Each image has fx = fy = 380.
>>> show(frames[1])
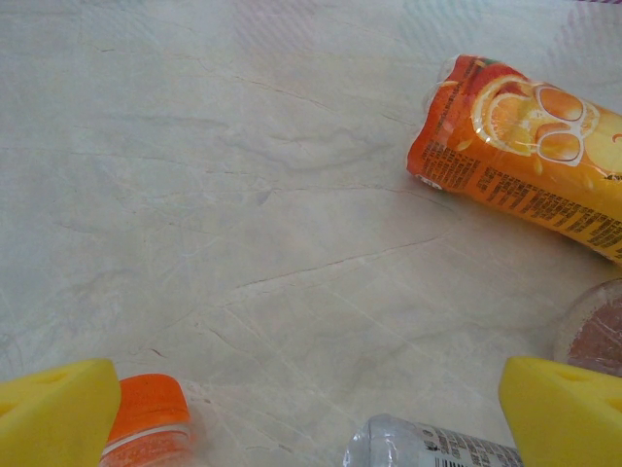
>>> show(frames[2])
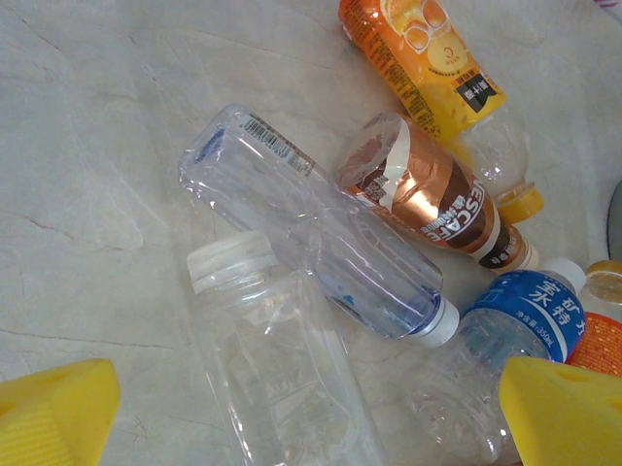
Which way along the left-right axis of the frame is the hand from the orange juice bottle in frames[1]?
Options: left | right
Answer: left
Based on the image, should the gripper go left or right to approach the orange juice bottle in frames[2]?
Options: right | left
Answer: right
